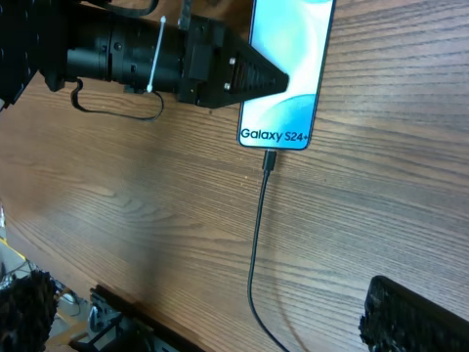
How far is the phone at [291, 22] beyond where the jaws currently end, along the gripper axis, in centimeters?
Something like 26.5 centimeters.
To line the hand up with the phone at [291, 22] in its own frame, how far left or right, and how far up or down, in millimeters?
It's 73 millimeters to the right and 78 millimeters up.
